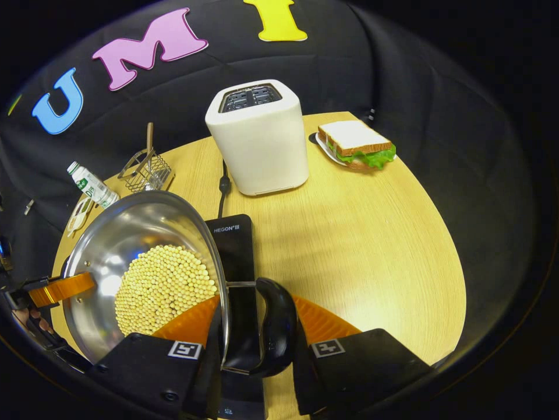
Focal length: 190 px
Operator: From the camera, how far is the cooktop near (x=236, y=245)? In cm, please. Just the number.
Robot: 20.9
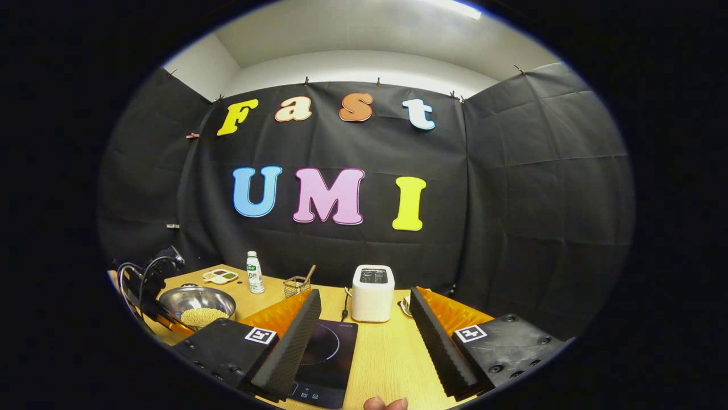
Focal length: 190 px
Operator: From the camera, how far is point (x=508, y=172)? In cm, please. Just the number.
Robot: 73.3
